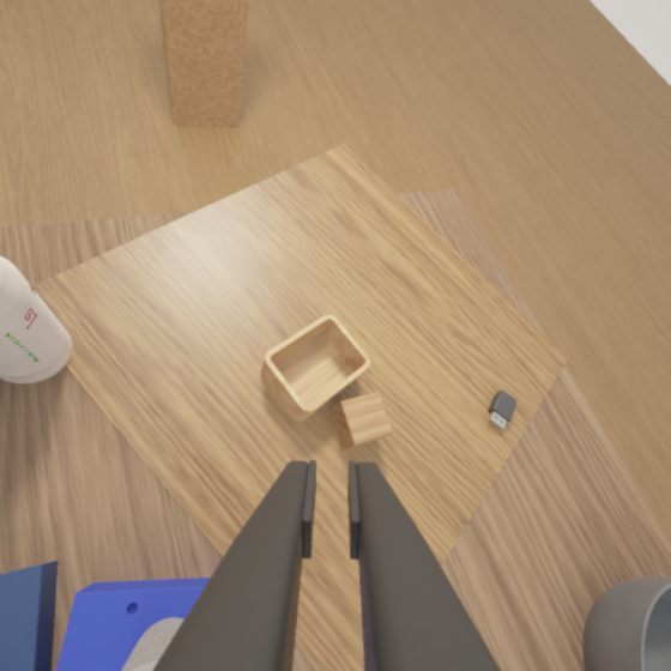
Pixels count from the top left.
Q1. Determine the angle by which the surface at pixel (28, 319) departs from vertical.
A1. 0°

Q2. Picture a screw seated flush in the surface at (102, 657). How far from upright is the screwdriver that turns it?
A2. 0°

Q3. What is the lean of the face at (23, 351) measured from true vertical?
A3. 0°

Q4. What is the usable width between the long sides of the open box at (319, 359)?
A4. 5 centimeters

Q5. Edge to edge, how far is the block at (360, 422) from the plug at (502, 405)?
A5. 11 centimeters

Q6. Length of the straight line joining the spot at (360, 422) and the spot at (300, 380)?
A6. 6 centimeters

